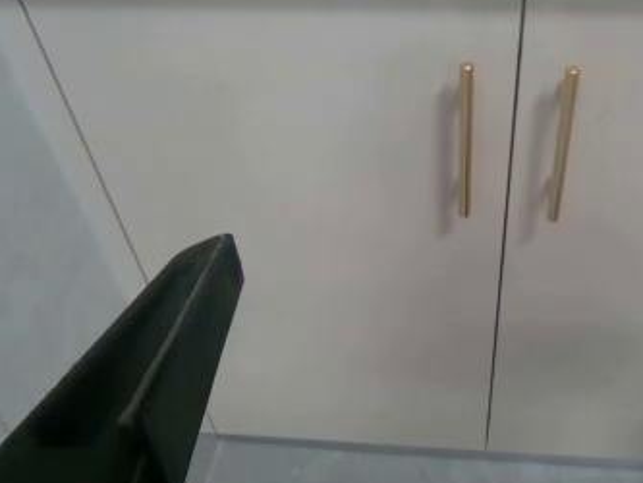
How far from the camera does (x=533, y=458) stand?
36.06 inches

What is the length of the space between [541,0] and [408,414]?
1.827 ft

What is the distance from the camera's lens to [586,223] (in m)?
0.549

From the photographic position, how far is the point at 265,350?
77.5 centimetres

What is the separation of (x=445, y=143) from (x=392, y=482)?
0.608m

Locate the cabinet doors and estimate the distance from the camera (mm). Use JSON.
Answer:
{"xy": [335, 215], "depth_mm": 610}

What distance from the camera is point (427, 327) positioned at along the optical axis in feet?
2.264

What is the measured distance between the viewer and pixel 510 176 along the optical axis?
1.758 ft

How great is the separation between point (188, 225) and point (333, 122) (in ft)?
0.670

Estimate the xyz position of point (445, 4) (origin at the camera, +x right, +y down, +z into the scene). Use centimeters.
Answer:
(8.9, -17.1, 45.2)

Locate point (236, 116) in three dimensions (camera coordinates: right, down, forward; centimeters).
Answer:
(-7.1, -10.5, 55.9)

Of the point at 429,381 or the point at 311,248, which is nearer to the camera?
the point at 311,248

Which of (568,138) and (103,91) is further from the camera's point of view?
(103,91)

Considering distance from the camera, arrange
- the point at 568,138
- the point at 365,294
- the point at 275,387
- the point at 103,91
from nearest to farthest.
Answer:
the point at 568,138
the point at 103,91
the point at 365,294
the point at 275,387

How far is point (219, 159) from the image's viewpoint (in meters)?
0.596

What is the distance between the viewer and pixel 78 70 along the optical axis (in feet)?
1.860

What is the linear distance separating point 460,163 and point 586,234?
15.6 cm

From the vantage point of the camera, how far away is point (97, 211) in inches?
26.55
